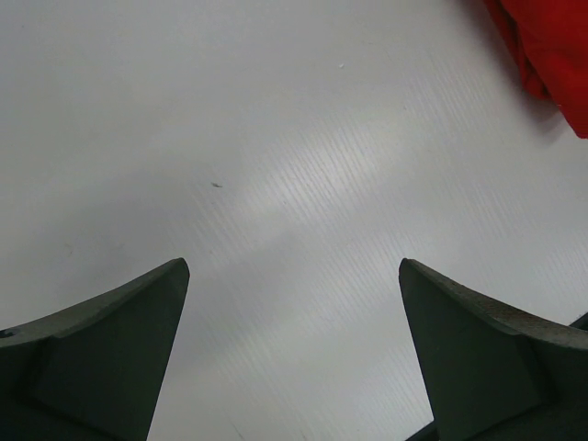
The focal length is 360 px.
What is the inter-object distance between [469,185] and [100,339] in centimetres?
30.1

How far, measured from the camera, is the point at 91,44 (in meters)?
0.249

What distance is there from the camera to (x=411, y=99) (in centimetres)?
29.2

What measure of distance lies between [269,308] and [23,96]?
0.754 feet

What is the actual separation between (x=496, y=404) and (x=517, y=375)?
0.49 inches

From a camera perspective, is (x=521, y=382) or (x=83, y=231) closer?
(x=521, y=382)

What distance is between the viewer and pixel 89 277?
259 mm

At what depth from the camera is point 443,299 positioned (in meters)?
0.107

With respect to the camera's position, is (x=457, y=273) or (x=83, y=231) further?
(x=457, y=273)

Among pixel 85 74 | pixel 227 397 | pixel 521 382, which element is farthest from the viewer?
pixel 227 397

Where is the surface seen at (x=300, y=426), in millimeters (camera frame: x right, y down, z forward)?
(4, 165, 295)

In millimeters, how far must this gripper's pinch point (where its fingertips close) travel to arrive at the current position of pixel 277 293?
140

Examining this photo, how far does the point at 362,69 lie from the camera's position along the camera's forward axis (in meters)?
0.283

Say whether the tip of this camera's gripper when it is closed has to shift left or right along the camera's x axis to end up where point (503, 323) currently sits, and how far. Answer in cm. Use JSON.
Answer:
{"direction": "right", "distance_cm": 4.9}

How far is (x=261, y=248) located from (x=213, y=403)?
12.8 centimetres

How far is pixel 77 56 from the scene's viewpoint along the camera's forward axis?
24.8cm

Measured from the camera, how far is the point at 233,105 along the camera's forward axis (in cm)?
26.8

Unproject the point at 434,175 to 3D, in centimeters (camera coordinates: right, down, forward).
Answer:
(11.5, -4.3, 30.0)

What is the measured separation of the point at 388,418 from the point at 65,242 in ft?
0.965

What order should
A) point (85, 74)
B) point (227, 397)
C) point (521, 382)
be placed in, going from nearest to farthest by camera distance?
point (521, 382) → point (85, 74) → point (227, 397)

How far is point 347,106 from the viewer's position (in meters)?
0.283

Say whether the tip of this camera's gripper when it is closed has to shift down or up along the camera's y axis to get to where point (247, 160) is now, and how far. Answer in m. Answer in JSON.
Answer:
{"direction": "up", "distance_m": 0.067}

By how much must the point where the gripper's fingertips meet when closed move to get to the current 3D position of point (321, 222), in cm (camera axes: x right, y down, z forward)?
(2.1, -2.0, 13.7)

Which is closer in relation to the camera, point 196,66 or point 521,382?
point 521,382

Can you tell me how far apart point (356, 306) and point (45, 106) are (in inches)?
10.76

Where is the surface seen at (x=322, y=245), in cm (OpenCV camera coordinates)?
(2.0, 1.6, 28.8)

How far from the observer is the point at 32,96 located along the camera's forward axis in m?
0.245
